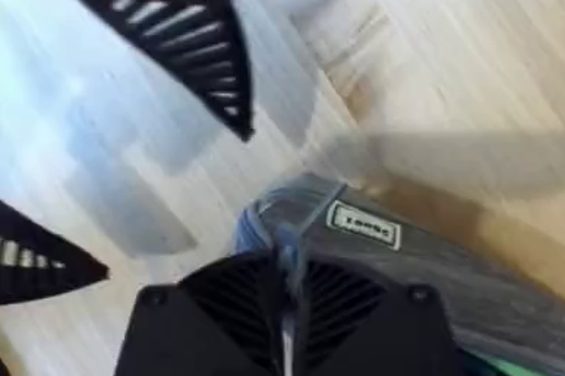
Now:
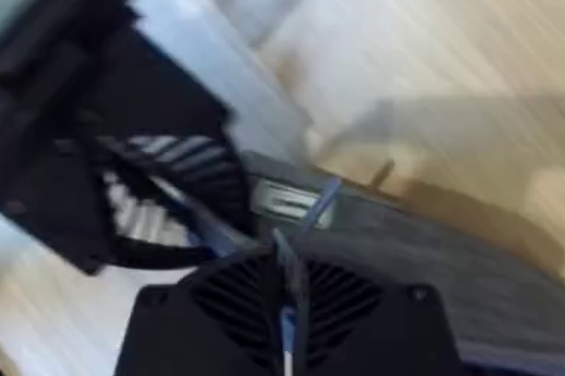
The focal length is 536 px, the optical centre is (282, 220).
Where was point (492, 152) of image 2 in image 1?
[550, 205]
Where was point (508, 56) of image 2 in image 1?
out of view
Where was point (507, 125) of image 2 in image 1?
out of view
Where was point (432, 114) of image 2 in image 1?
[496, 160]
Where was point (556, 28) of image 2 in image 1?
out of view
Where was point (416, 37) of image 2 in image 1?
[490, 82]
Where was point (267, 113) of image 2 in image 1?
[329, 136]
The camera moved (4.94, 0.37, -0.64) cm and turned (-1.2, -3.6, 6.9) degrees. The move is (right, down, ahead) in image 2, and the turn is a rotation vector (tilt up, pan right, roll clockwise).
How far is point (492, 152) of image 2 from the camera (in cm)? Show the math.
Match in image 1: (550, 205)
Lens distortion: small
Without the rotation = (550, 205) rotated by (1.2, 3.6, -6.9) degrees = (589, 158)
Shift in x = 589 - 492 = 97 px
Pixels from centre = 589 - 282 = 307 px
Depth = (focal length * move right - pixels from centre * move ahead) / shift = (536 * 4.94 - 307 * (-0.64)) / 97 = (2647.84 - (-196.48)) / 97 = 2844.32 / 97 = 29.3 cm
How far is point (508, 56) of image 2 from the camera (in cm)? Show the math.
Match in image 1: out of view, so can't triangulate
Depth by eye ≈ 28.3 cm
